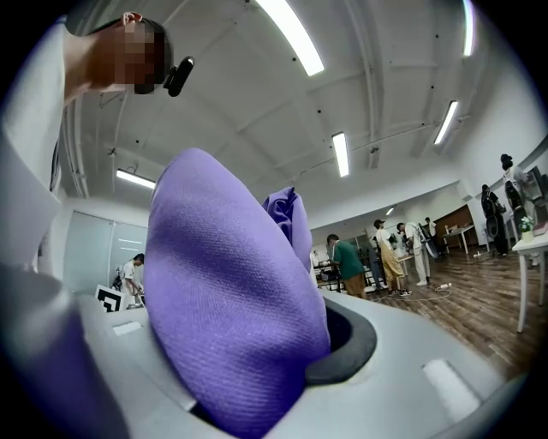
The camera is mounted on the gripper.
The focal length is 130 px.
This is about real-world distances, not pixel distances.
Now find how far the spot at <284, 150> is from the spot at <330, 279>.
2.97m
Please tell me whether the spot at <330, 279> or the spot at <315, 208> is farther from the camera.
The spot at <315, 208>
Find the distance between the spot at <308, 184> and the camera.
4.18m
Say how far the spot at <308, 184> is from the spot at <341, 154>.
2.24m
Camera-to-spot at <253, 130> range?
2.25m
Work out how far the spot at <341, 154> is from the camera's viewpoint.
1.94m
